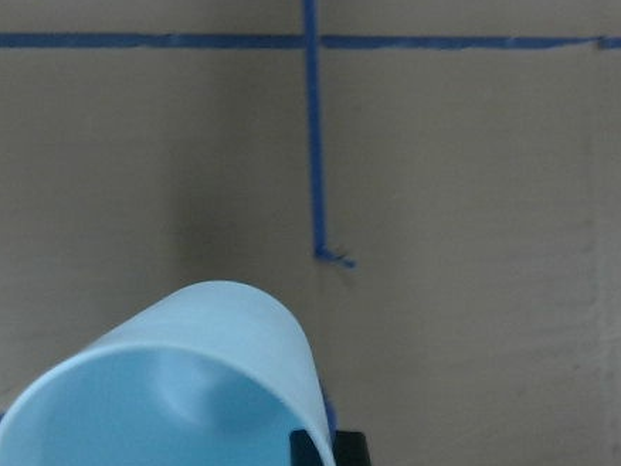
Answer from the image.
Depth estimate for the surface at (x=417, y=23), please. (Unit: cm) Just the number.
51.0
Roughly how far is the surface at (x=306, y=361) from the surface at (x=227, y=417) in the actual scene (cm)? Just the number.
4.4
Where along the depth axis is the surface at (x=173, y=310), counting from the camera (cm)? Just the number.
17.2
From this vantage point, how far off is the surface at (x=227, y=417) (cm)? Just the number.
21.2
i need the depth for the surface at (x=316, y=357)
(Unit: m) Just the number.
0.474
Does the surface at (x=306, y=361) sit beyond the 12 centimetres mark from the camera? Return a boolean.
True
